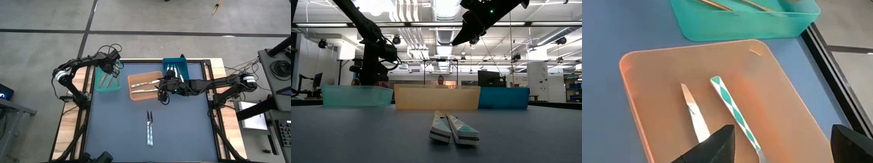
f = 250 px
depth of the knife seen at (751, 139)
In cm, please.
=> around 31.8 cm
So is point (662, 154) further from the camera than 60 cm, would you say? Answer yes or no.
=> no
Point (821, 139) is how far from the camera in cm?
=> around 27.8 cm
what depth is point (605, 28) at
In cm, please.
=> around 38.5 cm
